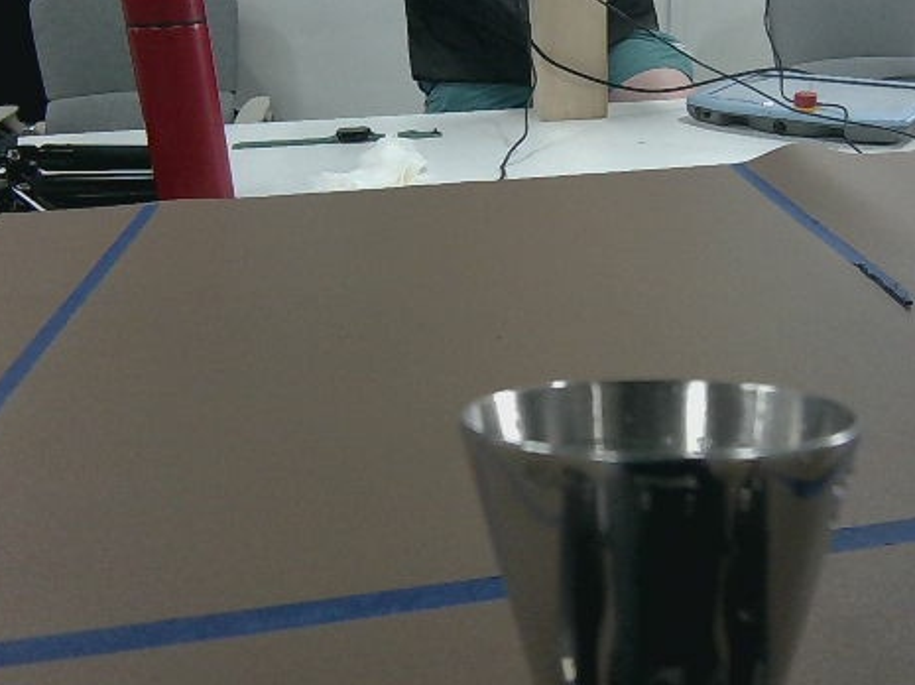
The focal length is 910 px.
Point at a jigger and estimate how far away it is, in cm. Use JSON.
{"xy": [616, 560], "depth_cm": 17.4}
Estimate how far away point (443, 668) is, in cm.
24.1
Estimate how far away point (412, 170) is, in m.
0.988
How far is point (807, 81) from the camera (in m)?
1.298
